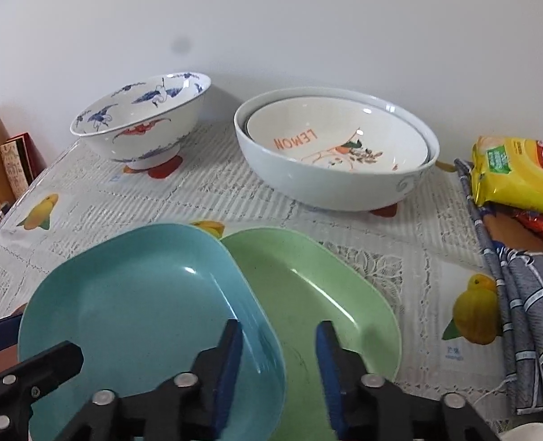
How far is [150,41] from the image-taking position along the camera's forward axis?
1.079 feet

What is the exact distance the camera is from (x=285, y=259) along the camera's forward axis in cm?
19.6

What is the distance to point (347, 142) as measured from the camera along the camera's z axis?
12.41 inches

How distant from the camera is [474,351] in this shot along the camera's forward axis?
0.483 feet

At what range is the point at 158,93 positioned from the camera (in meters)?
0.354

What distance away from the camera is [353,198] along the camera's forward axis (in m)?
0.206

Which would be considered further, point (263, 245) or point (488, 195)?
point (488, 195)

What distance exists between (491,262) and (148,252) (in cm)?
28.6

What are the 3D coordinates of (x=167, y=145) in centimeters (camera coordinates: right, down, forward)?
(-11.4, -8.5, 28.2)

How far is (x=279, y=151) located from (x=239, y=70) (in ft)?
0.500

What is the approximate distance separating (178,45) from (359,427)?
0.447 metres

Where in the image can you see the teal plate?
(139, 311)

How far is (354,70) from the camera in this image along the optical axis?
30.7 centimetres

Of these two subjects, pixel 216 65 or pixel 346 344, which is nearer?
pixel 346 344

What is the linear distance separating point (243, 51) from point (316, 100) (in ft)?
0.409

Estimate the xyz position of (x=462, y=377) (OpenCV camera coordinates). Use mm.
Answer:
(135, 104, 135)

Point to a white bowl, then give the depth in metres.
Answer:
(336,190), 0.201 metres

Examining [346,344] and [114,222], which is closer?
[346,344]

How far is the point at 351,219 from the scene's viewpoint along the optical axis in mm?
241

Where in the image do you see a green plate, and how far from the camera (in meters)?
[318, 303], 0.182 meters
